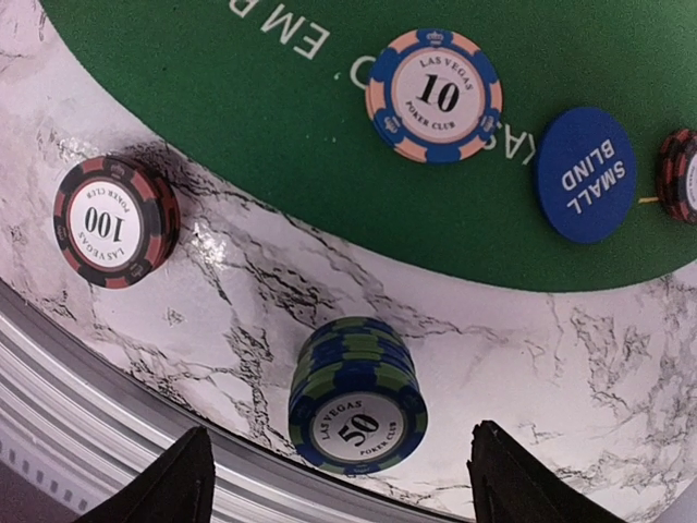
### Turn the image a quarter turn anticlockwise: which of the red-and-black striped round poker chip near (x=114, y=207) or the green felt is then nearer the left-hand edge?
the green felt

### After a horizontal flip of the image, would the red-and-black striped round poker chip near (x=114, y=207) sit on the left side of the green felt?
no

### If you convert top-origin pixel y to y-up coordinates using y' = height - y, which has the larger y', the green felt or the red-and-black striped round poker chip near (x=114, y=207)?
the green felt

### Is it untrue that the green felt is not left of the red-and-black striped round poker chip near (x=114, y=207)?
no

